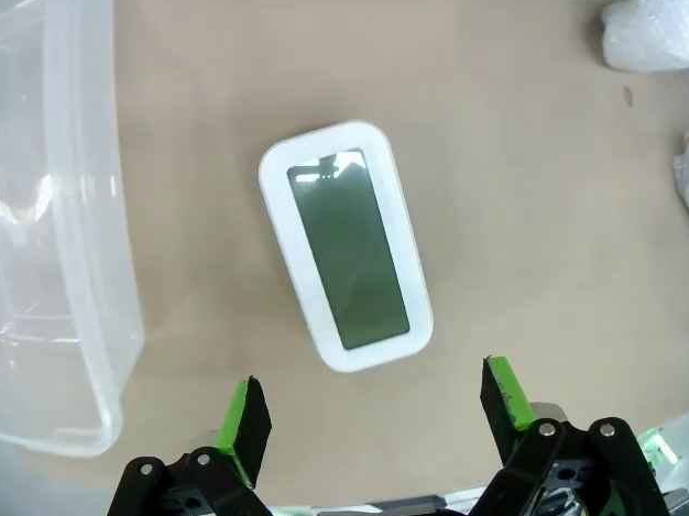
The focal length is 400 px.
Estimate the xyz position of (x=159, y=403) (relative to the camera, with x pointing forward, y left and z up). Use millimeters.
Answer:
(283, 150, -116)

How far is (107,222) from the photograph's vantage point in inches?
7.61

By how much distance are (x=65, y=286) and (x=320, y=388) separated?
214 mm

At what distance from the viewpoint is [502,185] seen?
0.840ft

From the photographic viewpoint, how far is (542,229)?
266 millimetres

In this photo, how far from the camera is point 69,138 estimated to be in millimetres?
142

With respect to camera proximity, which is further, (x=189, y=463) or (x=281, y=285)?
(x=281, y=285)

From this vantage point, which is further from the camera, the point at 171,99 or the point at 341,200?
the point at 171,99

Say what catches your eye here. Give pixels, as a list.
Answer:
- clear plastic bin (63, 216)

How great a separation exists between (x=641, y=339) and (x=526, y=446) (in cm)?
33.2

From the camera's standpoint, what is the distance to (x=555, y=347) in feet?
0.968

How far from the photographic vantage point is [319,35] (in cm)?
22.3

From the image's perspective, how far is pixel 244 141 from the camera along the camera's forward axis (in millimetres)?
237

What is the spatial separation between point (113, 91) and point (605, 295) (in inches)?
15.87

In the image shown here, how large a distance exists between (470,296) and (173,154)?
0.226 m

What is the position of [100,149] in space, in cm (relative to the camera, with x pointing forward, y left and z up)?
(18.8, 13.6, 6.1)

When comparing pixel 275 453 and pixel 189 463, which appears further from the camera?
pixel 275 453

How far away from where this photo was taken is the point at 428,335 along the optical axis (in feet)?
0.749
